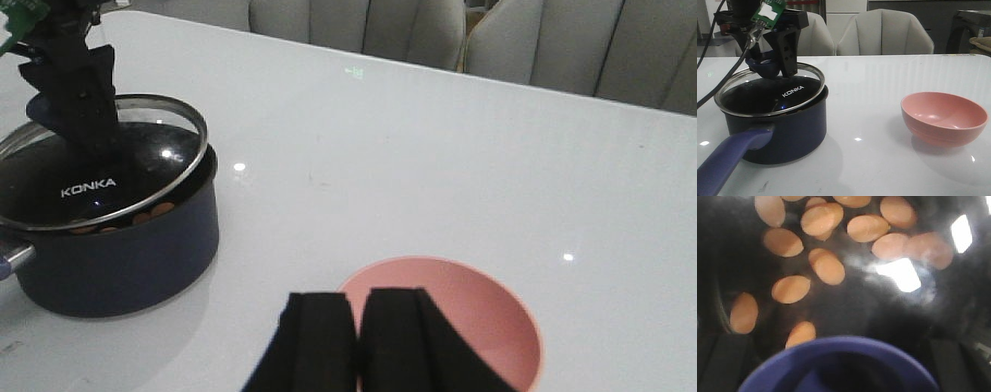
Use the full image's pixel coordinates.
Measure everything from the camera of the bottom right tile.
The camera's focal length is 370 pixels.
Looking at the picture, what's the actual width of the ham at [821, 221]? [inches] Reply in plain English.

A gripper closing on the ham at [821, 221] needs an opening of about 0.8 inches.

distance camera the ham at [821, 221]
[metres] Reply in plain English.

The estimated depth of the ham at [821, 221] from the camera is 0.220 metres.

